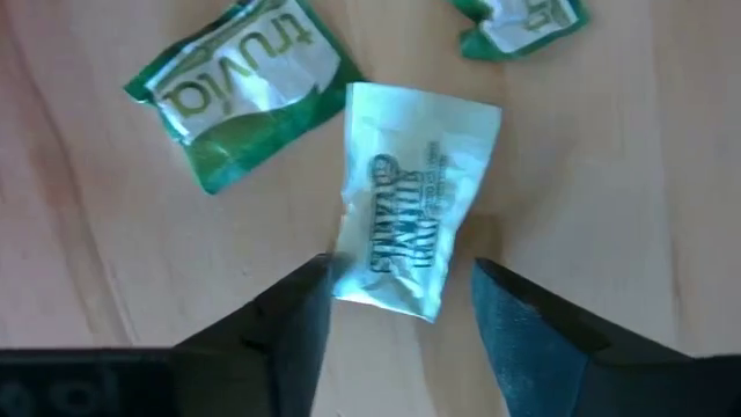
Shove the white Stevia packet located at column 413, row 203 toward the green Truvia packet located at column 237, row 94: does it go right or left in this picture?
(1) right
(2) left
2
If you pan a magnifier downward starting at the photo's top edge, which of the white Stevia packet located at column 413, row 203 or the green Truvia packet located at column 237, row 94 does it pass over first?
(1) the white Stevia packet
(2) the green Truvia packet
2
Scanning the image right to left, which of the green Truvia packet located at column 237, row 94 or the white Stevia packet located at column 413, row 203 would the arm reach last?
(1) the white Stevia packet
(2) the green Truvia packet
2
